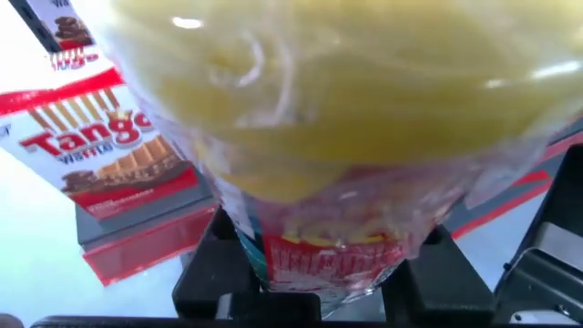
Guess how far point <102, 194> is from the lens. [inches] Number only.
9.5
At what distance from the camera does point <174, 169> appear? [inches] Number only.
10.2
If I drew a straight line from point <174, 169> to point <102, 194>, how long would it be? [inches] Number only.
2.3
